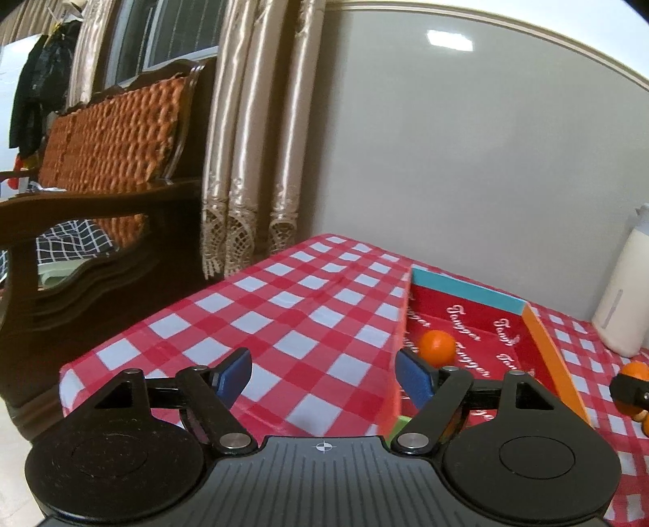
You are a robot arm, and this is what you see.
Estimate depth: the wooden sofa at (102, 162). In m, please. It's about 0.720 m away.
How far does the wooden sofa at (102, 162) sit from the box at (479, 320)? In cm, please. It's about 106.6 cm.
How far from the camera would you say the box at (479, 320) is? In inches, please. 13.5 in or so.
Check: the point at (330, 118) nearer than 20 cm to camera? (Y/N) N
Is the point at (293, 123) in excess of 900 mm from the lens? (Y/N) N
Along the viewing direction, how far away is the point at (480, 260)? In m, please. The point at (480, 260) sits about 0.530 m away.
